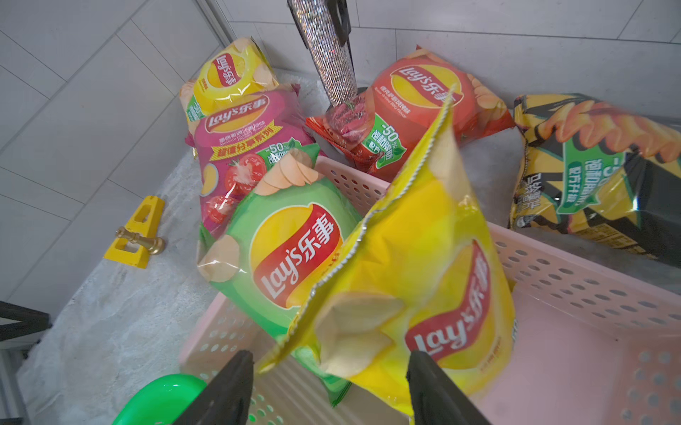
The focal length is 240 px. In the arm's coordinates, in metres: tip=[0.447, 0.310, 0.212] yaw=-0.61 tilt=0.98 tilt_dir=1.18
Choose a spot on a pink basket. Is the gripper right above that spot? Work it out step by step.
Pink basket: at (594, 368)
Where the gripper would land: (349, 360)
Gap right in the image: about 0.177 m
Gap up in the image: about -0.003 m
Image right, in the arm's axes = (cos(yaw), sin(yaw)) = (cos(-0.61), sin(-0.61)) = (0.820, -0.573)
Image up, in the arm's axes = (-sin(yaw), cos(yaw)) = (0.573, 0.820)
Move = gap right * image right + gap up * image up = 0.177 * (0.820, -0.573) + (-0.003) * (0.573, 0.820) = (0.143, -0.104) m
New position = tip + move = (0.447, 0.310) + (0.143, -0.104) = (0.590, 0.206) m
Distance to move = sqrt(0.143^2 + (-0.104)^2) = 0.177 m
Lined up (within 0.02 m)? 0.177 >= 0.02, so no
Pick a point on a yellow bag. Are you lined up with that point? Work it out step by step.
Yellow bag: at (412, 287)
Where the gripper would land: (349, 360)
Gap right in the image: about 0.035 m
Gap up in the image: about 0.029 m
Image right, in the arm's axes = (cos(yaw), sin(yaw)) = (cos(-0.61), sin(-0.61)) = (0.820, -0.573)
Image up, in the arm's axes = (-sin(yaw), cos(yaw)) = (0.573, 0.820)
Move = gap right * image right + gap up * image up = 0.035 * (0.820, -0.573) + 0.029 * (0.573, 0.820) = (0.045, 0.004) m
New position = tip + move = (0.447, 0.310) + (0.045, 0.004) = (0.492, 0.314) m
Distance to move = sqrt(0.045^2 + 0.004^2) = 0.045 m
Lined up (within 0.02 m)? 0.045 >= 0.02, so no
